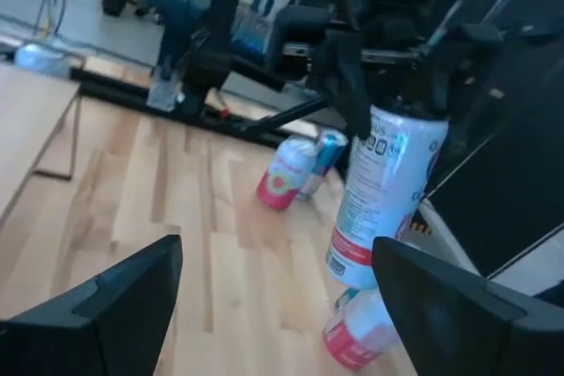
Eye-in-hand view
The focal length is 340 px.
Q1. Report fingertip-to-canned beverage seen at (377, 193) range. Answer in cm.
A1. 17.2 centimetres.

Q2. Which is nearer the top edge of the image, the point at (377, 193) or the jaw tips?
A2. The point at (377, 193).

